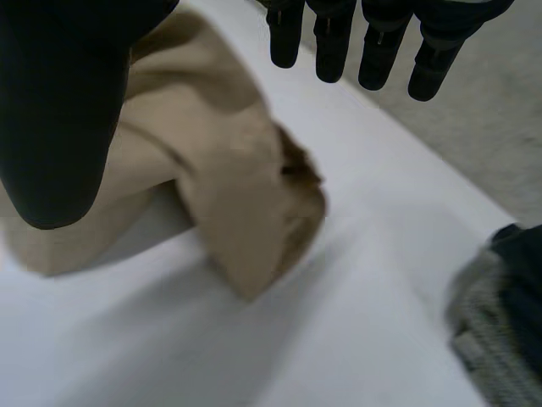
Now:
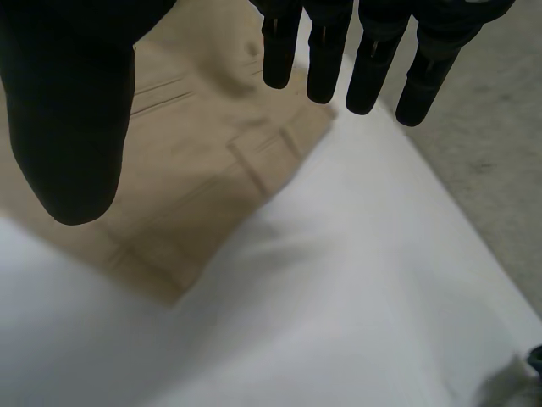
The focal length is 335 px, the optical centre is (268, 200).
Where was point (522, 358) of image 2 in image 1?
[485, 247]
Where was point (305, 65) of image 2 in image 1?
[217, 33]
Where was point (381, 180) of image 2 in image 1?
[320, 124]
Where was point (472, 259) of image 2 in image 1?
[427, 172]
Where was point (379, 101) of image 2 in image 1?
[306, 48]
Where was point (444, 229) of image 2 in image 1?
[394, 153]
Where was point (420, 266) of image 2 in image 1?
[374, 193]
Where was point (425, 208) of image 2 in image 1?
[371, 138]
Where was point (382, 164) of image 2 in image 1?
[319, 109]
